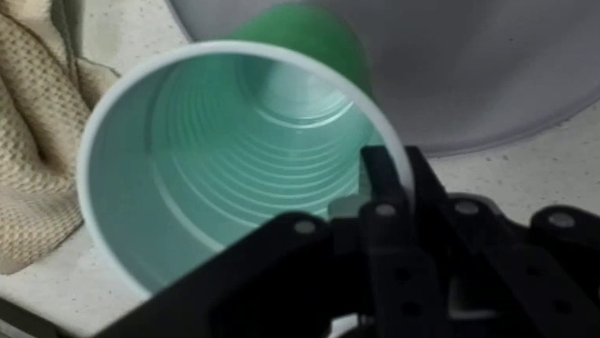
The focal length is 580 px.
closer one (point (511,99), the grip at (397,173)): grip at (397,173)
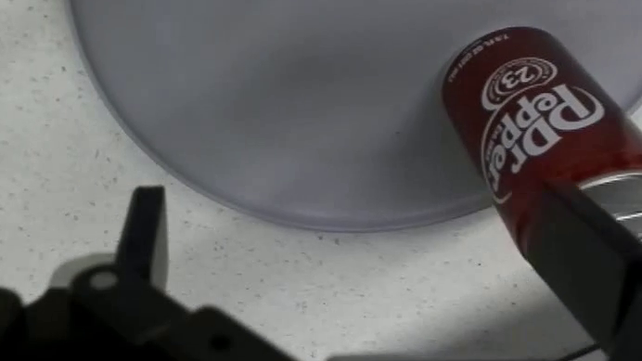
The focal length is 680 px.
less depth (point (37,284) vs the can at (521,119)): can at (521,119)
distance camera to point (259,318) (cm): 41.8
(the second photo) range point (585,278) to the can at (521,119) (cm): 12.7
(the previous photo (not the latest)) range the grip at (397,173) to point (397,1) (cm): 16.9
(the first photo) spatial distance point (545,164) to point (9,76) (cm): 30.5
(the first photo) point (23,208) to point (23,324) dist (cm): 14.8
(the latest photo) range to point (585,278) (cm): 14.6
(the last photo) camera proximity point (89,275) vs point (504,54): point (89,275)
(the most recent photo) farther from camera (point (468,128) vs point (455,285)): point (455,285)
